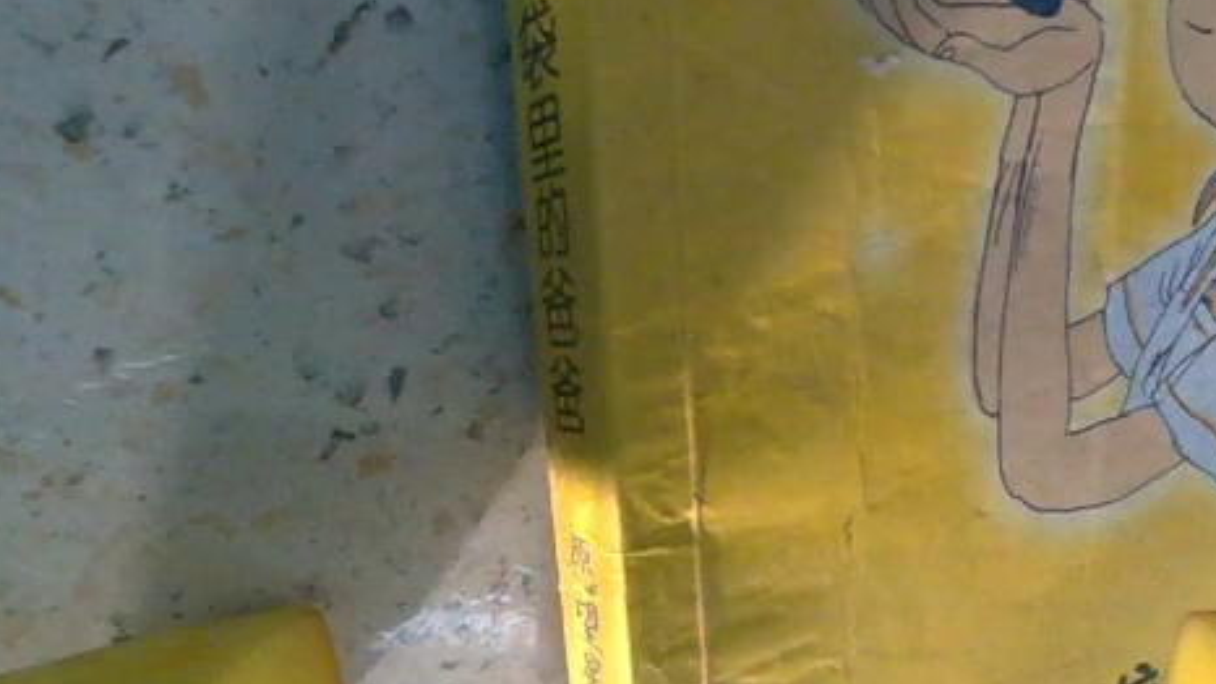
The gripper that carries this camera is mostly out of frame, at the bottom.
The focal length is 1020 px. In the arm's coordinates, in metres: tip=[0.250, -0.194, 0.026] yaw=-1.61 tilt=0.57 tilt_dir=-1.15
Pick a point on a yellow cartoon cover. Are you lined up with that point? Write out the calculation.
Yellow cartoon cover: pixel (1039, 90)
Where the gripper would land: (728, 648)
Error right in the picture ≈ 0.033 m
Error up in the picture ≈ 0.050 m
Picture right, in the arm's axes = (cos(yaw), sin(yaw)) = (cos(-1.61), sin(-1.61)) = (-0.039, -0.999)
Picture up, in the arm's axes = (-sin(yaw), cos(yaw)) = (0.999, -0.039)
Move = error right × picture right + error up × picture up = 0.033 × (-0.039, -0.999) + 0.050 × (0.999, -0.039) = (0.049, -0.035) m
Target = tip + move = (0.250, -0.194) + (0.049, -0.035) = (0.299, -0.229) m
Distance to move = √(0.049² + (-0.035)²) = 0.060 m
Lined up (within 0.02 m)? 0.060 ≥ 0.02, so no
